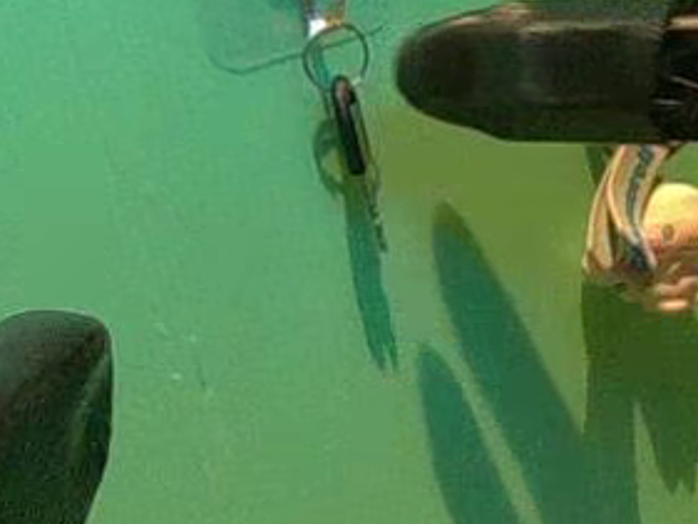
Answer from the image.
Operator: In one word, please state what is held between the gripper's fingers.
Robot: Nothing
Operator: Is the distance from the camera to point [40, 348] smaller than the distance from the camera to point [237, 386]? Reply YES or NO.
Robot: YES
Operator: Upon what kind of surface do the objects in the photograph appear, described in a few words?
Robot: A plain green surface
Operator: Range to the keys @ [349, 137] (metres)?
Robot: 0.247m
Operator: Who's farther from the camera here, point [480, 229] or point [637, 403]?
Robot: Point [637, 403]
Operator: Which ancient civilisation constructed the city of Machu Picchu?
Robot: The Inca civilisation
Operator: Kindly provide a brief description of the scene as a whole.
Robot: A key with a black head hangs from a metal ring near the top of a green scene, with a clear item beside the ring. Two dark gripper fingers enter from the left and right edges, and a pale, peach-coloured object with a strap-like part is visible at the right. Several long shadows fall across the background.
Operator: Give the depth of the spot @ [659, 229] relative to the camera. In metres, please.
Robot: 0.283m
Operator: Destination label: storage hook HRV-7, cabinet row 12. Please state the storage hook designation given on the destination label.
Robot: The storage hook designation is HRV-7.
